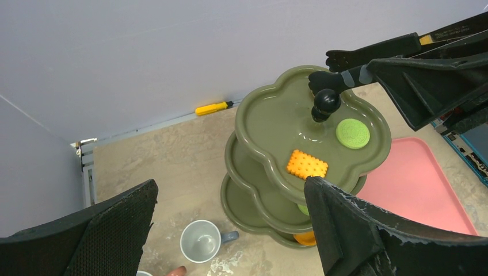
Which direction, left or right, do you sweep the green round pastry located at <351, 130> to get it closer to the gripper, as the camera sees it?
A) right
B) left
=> B
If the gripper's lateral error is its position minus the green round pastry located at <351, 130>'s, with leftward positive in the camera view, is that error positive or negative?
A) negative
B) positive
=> B
